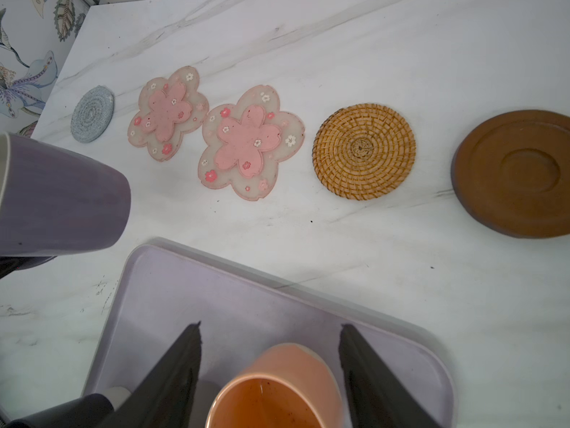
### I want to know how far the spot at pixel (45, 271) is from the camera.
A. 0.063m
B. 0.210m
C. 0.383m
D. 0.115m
C.

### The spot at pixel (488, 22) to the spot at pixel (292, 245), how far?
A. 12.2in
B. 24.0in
A.

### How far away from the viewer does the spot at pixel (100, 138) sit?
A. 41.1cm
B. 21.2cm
A.

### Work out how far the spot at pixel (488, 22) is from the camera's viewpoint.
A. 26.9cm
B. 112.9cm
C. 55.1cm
A.

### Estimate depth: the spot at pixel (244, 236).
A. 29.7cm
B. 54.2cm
A.

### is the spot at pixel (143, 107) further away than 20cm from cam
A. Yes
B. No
A.

